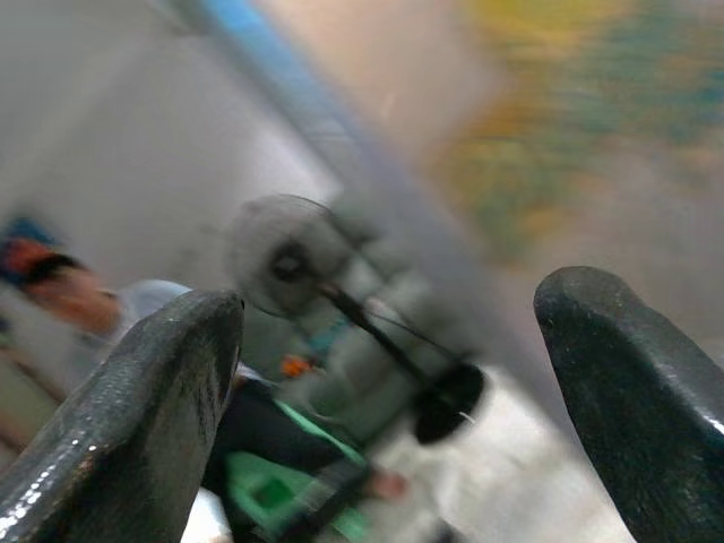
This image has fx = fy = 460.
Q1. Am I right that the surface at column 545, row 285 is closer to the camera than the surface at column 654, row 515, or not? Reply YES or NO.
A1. NO

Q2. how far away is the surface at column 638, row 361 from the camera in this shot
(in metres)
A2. 0.065

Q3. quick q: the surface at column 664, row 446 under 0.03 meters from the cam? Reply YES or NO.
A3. NO

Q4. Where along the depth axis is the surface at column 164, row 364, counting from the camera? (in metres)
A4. 0.067

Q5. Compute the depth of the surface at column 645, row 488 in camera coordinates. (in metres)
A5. 0.067

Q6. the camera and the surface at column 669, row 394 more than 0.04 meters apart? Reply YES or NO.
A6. YES

